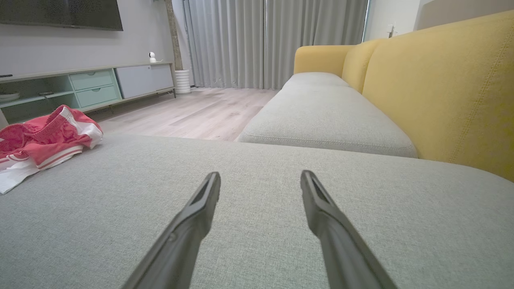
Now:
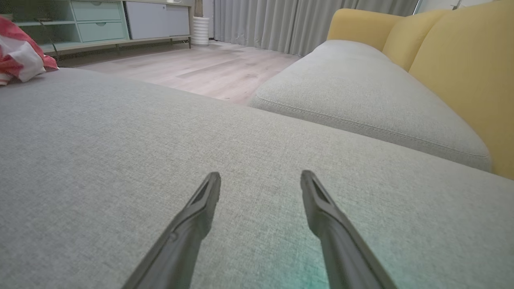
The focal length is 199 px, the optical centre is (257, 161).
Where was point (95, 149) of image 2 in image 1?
[173, 176]
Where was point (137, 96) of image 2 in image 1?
[175, 147]
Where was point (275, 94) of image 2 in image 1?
[258, 130]
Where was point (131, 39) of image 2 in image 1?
[123, 98]
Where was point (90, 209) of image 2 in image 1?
[188, 198]
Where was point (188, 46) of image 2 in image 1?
[173, 96]
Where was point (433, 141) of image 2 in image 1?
[369, 143]
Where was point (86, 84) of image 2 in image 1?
[136, 145]
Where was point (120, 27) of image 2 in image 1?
[113, 90]
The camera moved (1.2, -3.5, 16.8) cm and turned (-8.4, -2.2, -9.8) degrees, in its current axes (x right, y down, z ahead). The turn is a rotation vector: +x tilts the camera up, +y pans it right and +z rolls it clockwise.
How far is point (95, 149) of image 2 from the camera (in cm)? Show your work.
Match in image 1: (173, 176)
Lens distortion: small
Corrected for the turn = (173, 176) rotated by (8.4, 2.2, 9.8) degrees = (183, 133)
Disparity in x = 183 - 95 = 88 px
Pixels from centre = 183 - 257 = -74 px
Depth = (focal length * move right - pixels from centre * move ahead) / disparity = (199 * 1.2 - (-74) * 16.8) / 88 = (238.8 - (-1243.2)) / 88 = 1482 / 88 = 16.8 cm
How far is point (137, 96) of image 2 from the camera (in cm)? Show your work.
Match in image 1: (175, 147)
Lens distortion: small
Corrected for the turn = (175, 147) rotated by (8.4, 2.2, 9.8) degrees = (188, 104)
Disparity in x = 188 - 137 = 51 px
Pixels from centre = 188 - 257 = -69 px
Depth = (focal length * move right - pixels from centre * move ahead) / disparity = (199 * 1.2 - (-69) * 16.8) / 51 = (238.8 - (-1159.2)) / 51 = 1398 / 51 = 27.4 cm
